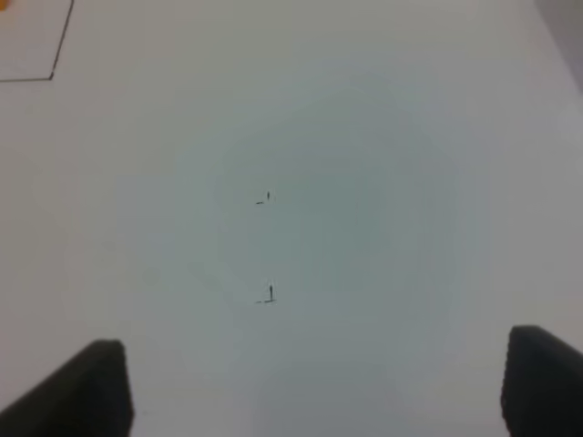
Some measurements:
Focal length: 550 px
Query: Find the distance between point (337, 218) and the camera. Use cm. Roughly is fine. Tell me briefly.
Result: About 44 cm.
Query: What is the true 3D distance from point (220, 159) to point (181, 346) (cm)? Roughly is fine. Tell me briefly.
Result: Roughly 16 cm.
Query: How far is point (77, 333) from me, looking through this camera (cm)? Roughly is fine. Tell me briefly.
Result: Depth: 38 cm.
Query: Estimate the distance between the camera and point (218, 228). Use cm. Roughly is fine. Answer in a sentence.
Result: Point (218, 228) sits about 43 cm away.
Query: Range to point (181, 346) (cm)? Roughly is fine. Tell me briefly.
Result: About 37 cm.
Query: Find the distance between point (397, 334) and the camera. Use cm. Roughly is fine. Tell me briefly.
Result: Somewhere near 39 cm.
Query: how about point (250, 340), is it farther than 48 cm from the camera
Result: No
Query: Quick one: depth of point (220, 159) (cm)? Roughly is fine. Tell me briefly.
Result: About 46 cm from the camera.
